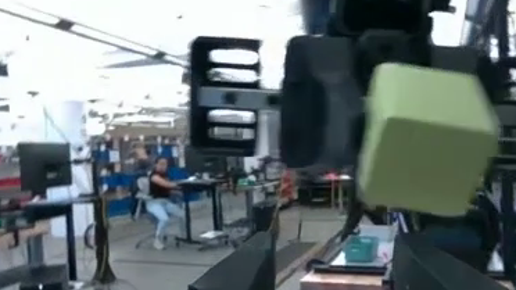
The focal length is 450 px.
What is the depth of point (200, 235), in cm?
640.6
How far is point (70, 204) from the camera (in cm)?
438.3
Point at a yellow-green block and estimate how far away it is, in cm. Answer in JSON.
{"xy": [429, 150], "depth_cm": 11.8}
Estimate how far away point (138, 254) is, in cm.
585.2
